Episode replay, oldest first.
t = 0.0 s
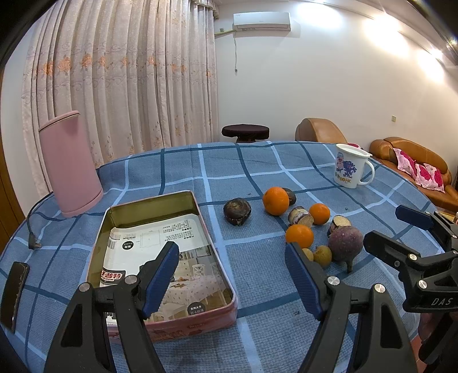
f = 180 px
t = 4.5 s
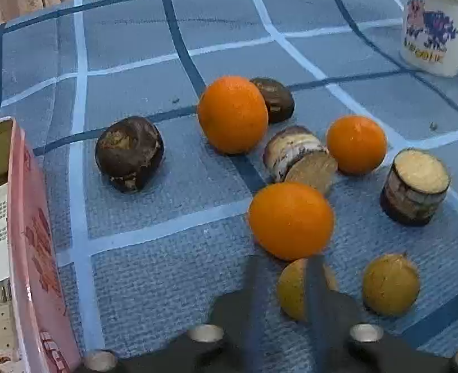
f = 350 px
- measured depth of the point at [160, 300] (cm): 15.0
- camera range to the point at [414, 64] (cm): 31.6
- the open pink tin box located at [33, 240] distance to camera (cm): 13.9
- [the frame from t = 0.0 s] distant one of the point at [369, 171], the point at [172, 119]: point at [172, 119]
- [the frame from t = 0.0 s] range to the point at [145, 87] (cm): 108.7
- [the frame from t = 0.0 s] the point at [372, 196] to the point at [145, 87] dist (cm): 155.6
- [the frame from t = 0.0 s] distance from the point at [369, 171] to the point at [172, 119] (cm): 160.7
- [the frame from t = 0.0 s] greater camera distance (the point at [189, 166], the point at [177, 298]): point at [189, 166]
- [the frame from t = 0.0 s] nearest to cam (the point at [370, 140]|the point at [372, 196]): point at [372, 196]
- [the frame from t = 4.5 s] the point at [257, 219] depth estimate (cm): 15.3
